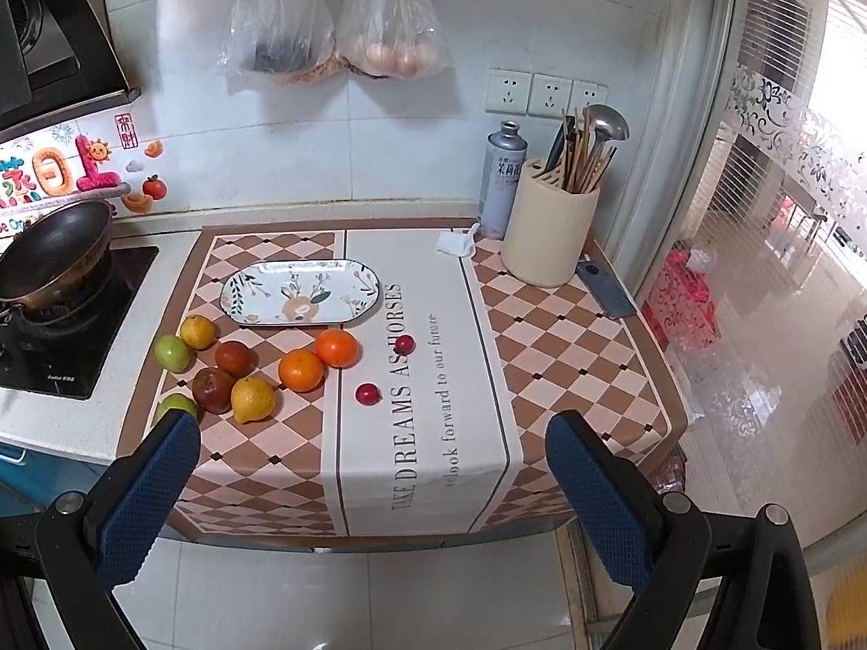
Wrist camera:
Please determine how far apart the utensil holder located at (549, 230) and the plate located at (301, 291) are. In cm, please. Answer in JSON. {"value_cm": 44.3}
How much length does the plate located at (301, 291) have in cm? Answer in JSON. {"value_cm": 28.0}
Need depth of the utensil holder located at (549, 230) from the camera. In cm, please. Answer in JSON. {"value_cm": 65.9}
